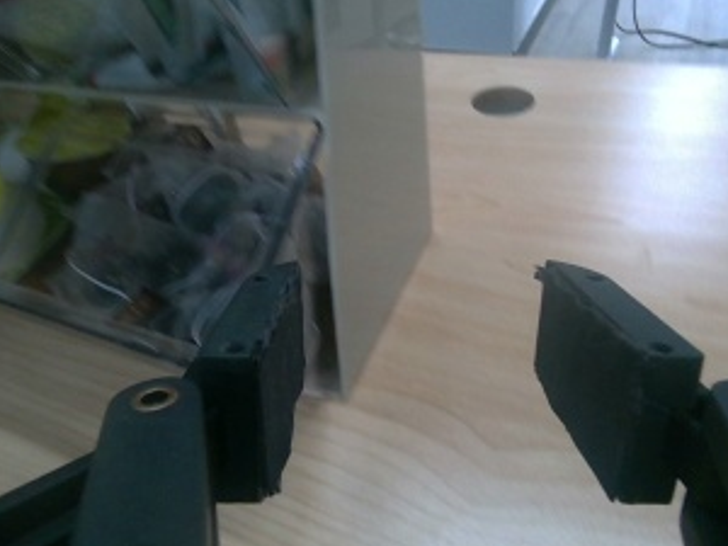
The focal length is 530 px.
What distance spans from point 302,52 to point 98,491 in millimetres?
149

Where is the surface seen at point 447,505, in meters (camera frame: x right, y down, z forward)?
(0.033, 0.092, 0.206)

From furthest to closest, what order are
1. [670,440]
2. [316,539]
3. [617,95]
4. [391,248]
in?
[617,95] → [391,248] → [316,539] → [670,440]

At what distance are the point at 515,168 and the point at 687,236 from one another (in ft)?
0.38

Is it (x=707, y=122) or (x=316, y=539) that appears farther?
(x=707, y=122)

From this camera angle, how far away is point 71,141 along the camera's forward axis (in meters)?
0.26

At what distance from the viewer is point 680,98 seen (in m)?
0.39

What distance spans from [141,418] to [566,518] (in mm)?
184

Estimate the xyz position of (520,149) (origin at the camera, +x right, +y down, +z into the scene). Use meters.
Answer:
(0.111, -0.088, 0.370)

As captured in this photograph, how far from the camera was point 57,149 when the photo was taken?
258mm

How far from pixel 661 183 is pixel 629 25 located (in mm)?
1975

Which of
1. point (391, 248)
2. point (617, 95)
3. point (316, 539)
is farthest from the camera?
point (617, 95)

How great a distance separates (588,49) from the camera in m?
1.86

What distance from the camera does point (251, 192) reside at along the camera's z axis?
22.8 cm

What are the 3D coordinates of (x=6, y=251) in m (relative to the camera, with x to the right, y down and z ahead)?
(-0.150, -0.009, 0.223)

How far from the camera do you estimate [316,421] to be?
24.0cm

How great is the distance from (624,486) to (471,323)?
19.3 centimetres

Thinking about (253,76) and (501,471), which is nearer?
(253,76)

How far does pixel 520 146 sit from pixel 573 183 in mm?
55

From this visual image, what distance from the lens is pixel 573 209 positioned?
31.8cm

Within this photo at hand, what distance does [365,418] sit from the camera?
0.24m

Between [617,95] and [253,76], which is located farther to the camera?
[617,95]

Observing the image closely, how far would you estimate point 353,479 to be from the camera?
0.719ft
